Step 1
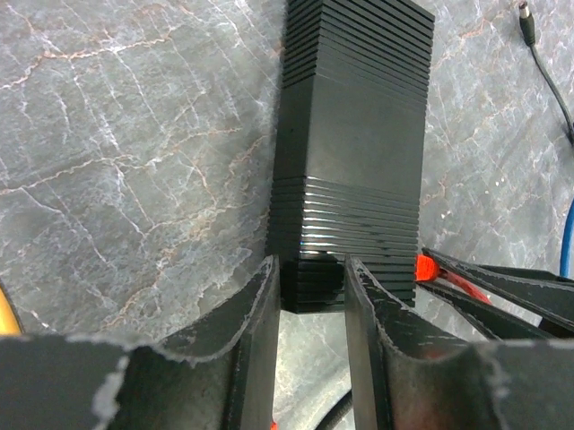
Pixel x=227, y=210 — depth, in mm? 162 mm
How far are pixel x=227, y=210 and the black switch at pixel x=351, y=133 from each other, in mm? 59 mm
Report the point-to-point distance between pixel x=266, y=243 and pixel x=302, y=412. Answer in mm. 86 mm
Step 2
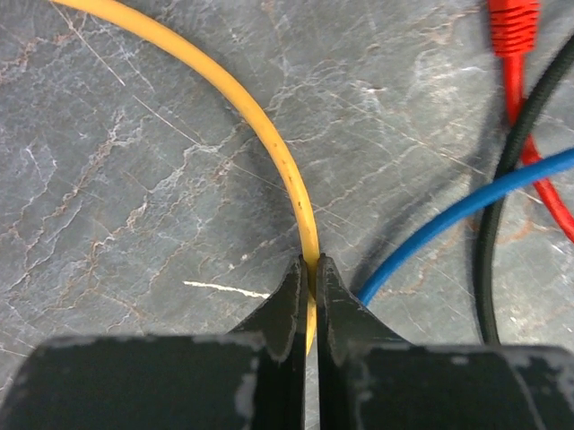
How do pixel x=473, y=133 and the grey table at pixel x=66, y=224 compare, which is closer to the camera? Pixel x=473, y=133
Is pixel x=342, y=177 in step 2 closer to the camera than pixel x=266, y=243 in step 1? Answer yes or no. Yes
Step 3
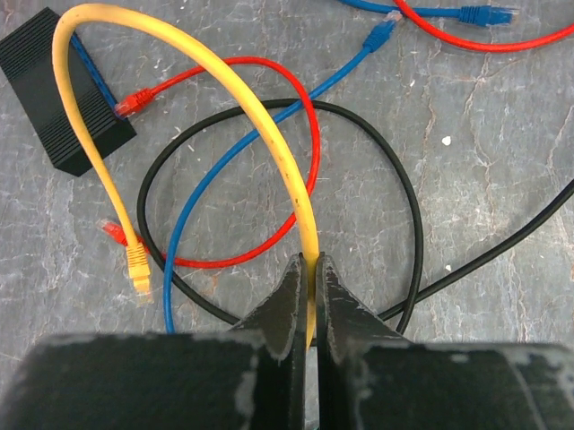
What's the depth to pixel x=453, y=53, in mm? 302 mm
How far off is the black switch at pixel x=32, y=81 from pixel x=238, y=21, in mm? 187 mm
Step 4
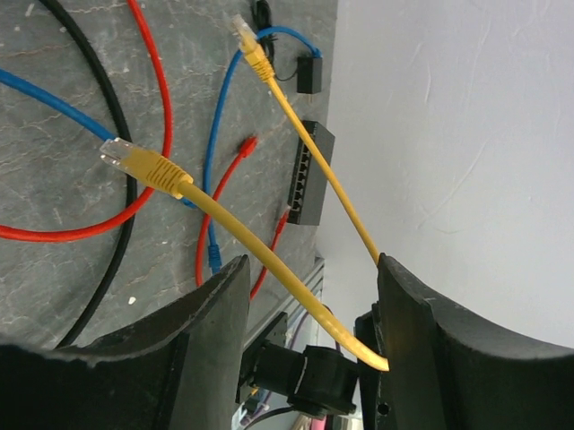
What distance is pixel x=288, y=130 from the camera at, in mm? 551 mm
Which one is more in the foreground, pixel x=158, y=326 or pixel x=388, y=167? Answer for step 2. Pixel x=388, y=167
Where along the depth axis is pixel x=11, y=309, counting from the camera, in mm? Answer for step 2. 171 mm
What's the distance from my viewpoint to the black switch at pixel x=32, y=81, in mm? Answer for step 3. 357 mm
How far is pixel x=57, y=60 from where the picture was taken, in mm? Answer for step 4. 237 mm
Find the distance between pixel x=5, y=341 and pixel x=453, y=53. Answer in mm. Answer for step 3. 449 mm
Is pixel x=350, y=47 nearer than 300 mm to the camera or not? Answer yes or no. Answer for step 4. No
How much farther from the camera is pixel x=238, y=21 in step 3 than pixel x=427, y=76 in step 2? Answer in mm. 227 mm
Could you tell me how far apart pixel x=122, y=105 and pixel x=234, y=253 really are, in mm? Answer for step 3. 161 mm
